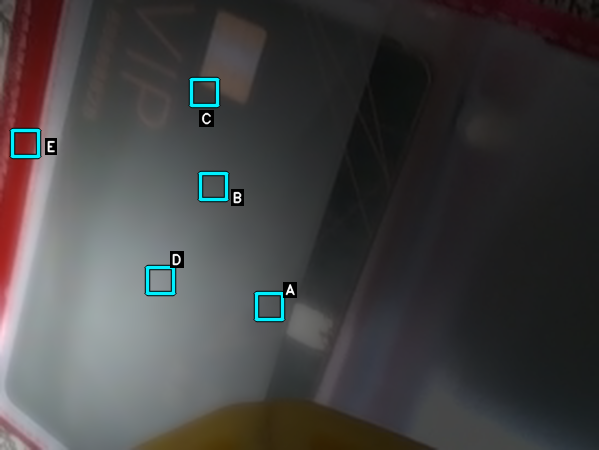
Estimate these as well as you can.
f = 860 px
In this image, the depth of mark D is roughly 140 mm.
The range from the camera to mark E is 151 mm.
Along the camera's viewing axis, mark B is 131 mm out.
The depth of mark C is 128 mm.
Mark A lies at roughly 130 mm from the camera.
